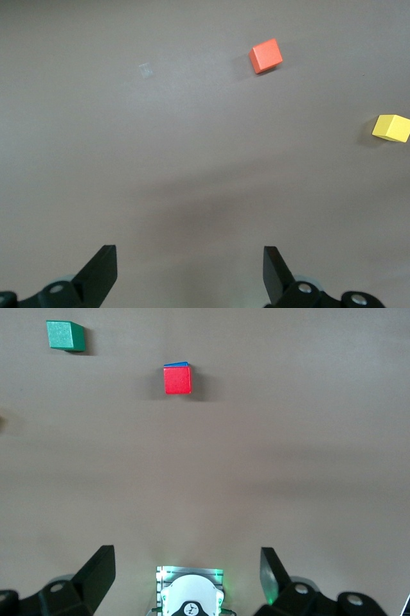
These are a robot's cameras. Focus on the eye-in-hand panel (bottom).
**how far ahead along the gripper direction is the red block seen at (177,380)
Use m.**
0.361 m

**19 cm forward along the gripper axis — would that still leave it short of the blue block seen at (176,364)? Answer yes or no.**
Yes

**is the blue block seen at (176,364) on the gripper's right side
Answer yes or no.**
No

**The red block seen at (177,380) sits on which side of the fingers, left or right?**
Left

